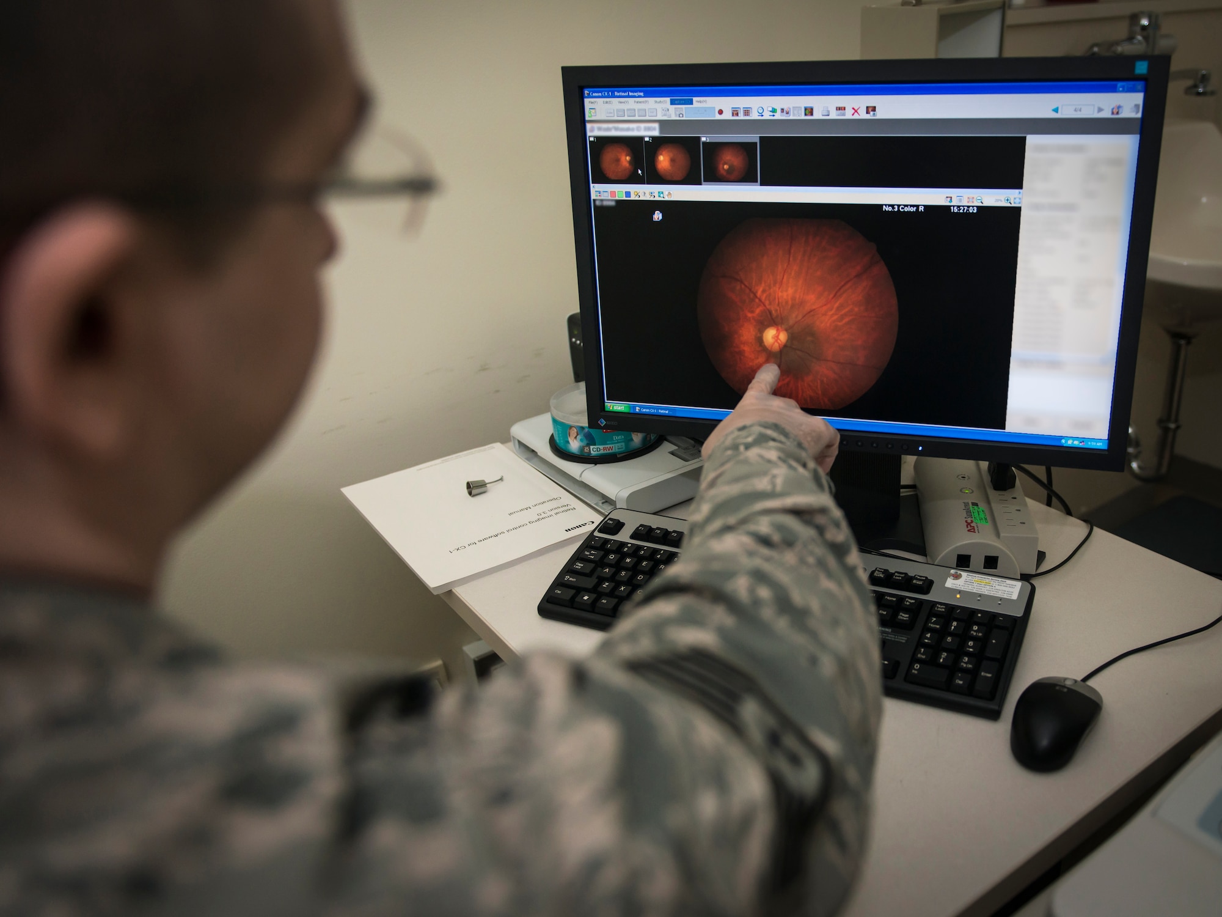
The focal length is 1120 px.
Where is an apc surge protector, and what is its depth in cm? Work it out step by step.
Pixel: (974, 519)
Opposite edges: (914, 467), (1034, 571)
Size in pixels = √((1034 - 914)² + (571 - 467)²) = 159 px
Actual size ≈ 15.0 cm
Depth = focal length × actual size / size in pixels = 1120 × 15.0 / 159 = 105.7 cm
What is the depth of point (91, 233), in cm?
49.2
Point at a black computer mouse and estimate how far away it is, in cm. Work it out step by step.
Pixel: (1052, 721)
Opposite edges: (1019, 763), (1085, 682)
Size in pixels = √((1085 - 1019)² + (763 - 682)²) = 104 px
Actual size ≈ 7.8 cm
Depth = focal length × actual size / size in pixels = 1120 × 7.8 / 104 = 84.0 cm
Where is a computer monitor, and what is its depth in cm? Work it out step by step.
Pixel: (871, 248)
Opposite edges: (578, 228), (1145, 263)
Size in pixels = √((1145 - 578)² + (263 - 228)²) = 568 px
Actual size ≈ 51.1 cm
Depth = focal length × actual size / size in pixels = 1120 × 51.1 / 568 = 100.8 cm
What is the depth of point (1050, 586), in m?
1.031
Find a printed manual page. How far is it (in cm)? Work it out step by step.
Pixel: (468, 521)
Opposite edges: (360, 513), (597, 513)
Size in pixels = 597 - 360 = 237 px
Actual size ≈ 25.5 cm
Depth = focal length × actual size / size in pixels = 1120 × 25.5 / 237 = 120.5 cm
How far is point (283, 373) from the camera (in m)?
0.577
